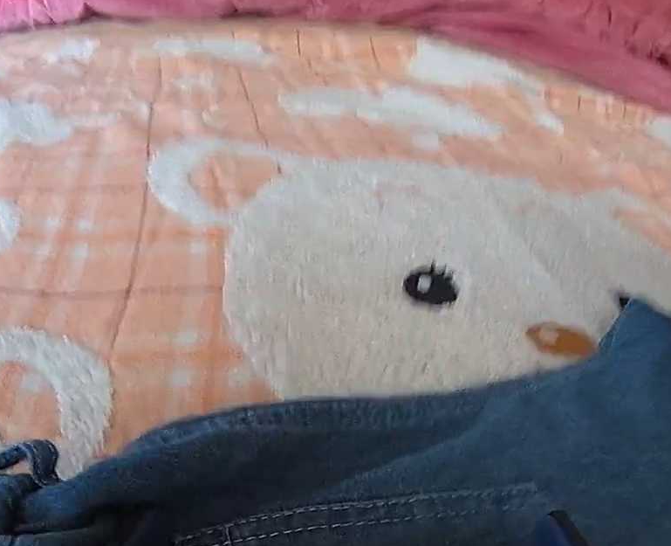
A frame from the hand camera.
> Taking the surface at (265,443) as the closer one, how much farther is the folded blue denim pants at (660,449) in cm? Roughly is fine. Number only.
3
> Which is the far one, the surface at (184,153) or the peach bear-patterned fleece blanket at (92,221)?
surface at (184,153)
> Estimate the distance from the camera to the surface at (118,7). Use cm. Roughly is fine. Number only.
66
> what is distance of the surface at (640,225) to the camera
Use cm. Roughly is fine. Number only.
33
